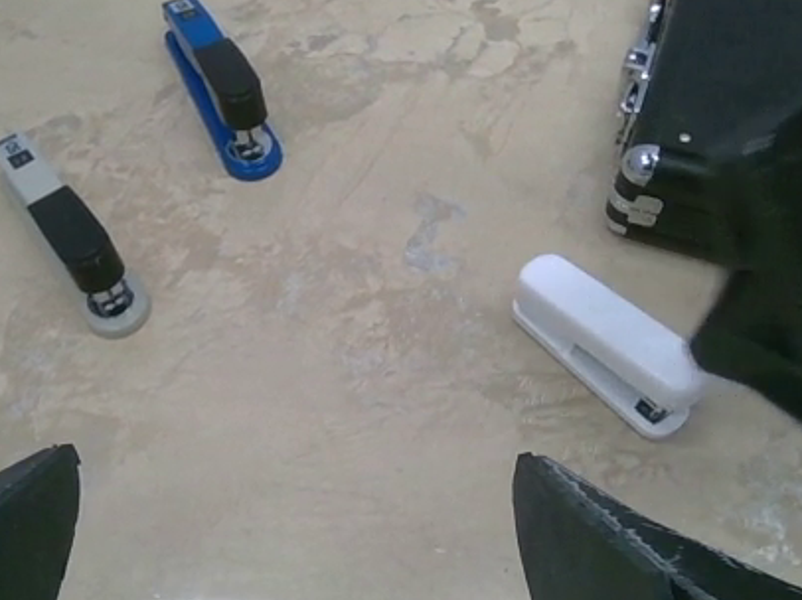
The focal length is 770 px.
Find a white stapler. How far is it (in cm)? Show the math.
Position in the image: (635, 364)
Edges: (526, 264), (688, 412)
Span in pixels = sqrt((688 - 526)^2 + (412 - 264)^2) = 219 px
True span: about 10.4 cm
Depth = focal length * true span / span in pixels = 770 * 10.4 / 219 = 36.6 cm
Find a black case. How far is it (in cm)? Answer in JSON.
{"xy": [763, 12], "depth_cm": 44.1}
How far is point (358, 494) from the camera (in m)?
0.376
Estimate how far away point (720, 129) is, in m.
0.398
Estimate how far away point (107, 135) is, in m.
0.506
